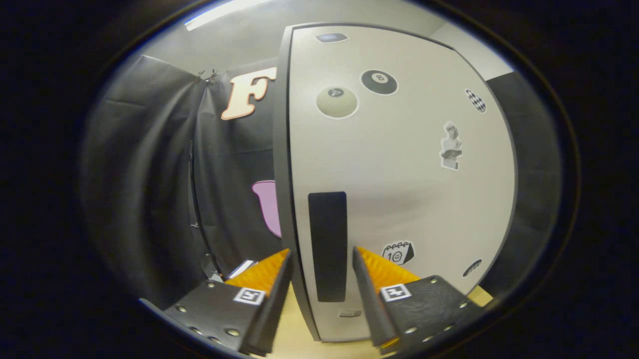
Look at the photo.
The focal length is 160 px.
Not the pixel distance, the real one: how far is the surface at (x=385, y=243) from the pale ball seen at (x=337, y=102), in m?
0.154 metres
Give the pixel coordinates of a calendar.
(x=398, y=252)
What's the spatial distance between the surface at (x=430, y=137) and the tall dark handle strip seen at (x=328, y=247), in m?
0.155 metres
